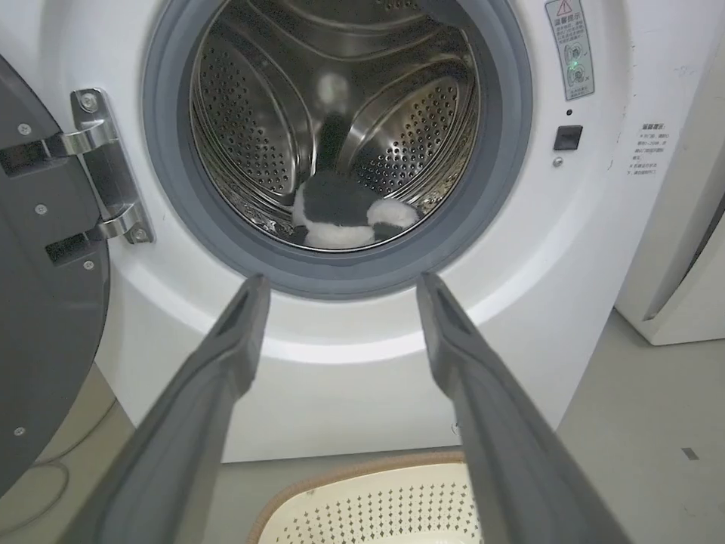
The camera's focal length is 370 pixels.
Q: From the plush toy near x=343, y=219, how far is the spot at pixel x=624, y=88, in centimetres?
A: 35.8 centimetres
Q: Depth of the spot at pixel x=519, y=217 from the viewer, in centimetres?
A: 38.6 centimetres
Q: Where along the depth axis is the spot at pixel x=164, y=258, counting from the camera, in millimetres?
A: 377 millimetres
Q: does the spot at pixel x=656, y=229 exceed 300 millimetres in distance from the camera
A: yes
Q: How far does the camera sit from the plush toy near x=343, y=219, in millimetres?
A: 550 millimetres
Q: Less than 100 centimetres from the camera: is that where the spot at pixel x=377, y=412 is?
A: yes
